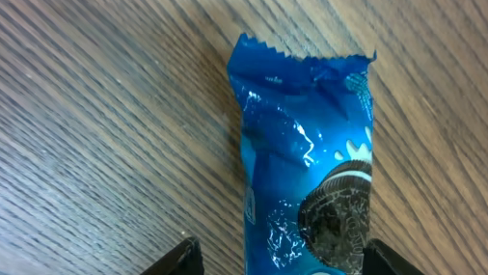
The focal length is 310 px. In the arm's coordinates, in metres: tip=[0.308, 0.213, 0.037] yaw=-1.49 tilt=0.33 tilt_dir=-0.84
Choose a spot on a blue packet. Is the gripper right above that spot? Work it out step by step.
Blue packet: pixel (305, 98)
Where the gripper would land: (273, 242)
Gap right in the picture ~ 0.010 m
Gap up in the picture ~ 0.047 m
Picture right, in the arm's axes = (cos(yaw), sin(yaw)) = (cos(-1.49), sin(-1.49)) = (0.081, -0.997)
Picture up, in the arm's axes = (-sin(yaw), cos(yaw)) = (0.997, 0.081)
Move = gap right * picture right + gap up * picture up = 0.010 * (0.081, -0.997) + 0.047 * (0.997, 0.081) = (0.048, -0.006) m
Target = tip + move = (0.308, 0.213) + (0.048, -0.006) = (0.356, 0.207) m
Length of the move = sqrt(0.048**2 + (-0.006)**2) = 0.048 m
Lined up (within 0.02 m)? 0.048 >= 0.02, so no
